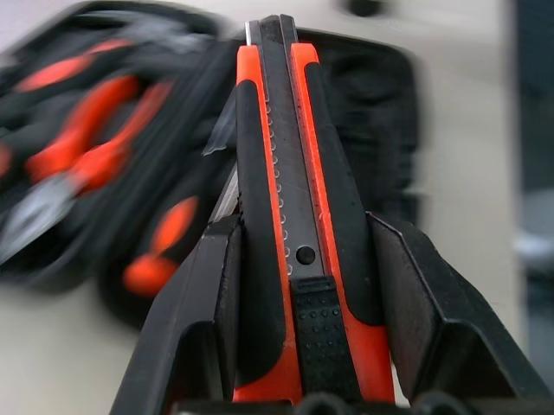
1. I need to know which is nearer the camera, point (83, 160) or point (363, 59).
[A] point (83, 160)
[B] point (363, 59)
A
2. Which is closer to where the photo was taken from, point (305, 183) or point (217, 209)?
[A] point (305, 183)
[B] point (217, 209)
A
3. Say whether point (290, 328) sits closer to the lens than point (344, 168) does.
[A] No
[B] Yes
B
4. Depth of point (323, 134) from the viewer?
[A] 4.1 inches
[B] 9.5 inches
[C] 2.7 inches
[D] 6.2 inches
A
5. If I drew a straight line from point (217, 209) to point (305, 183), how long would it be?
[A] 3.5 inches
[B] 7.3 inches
A
